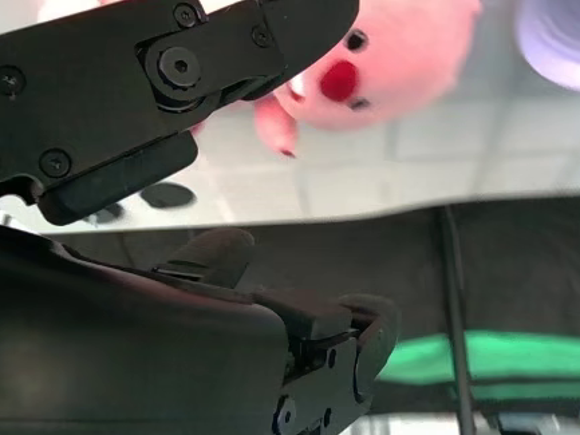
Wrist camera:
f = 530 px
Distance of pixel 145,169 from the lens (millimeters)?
Roughly 87 millimetres
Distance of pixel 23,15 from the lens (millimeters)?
Roughly 330 millimetres
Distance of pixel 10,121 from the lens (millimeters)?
Roughly 69 millimetres
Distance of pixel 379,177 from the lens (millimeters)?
Roughly 520 millimetres
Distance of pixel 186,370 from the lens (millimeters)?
Roughly 73 millimetres
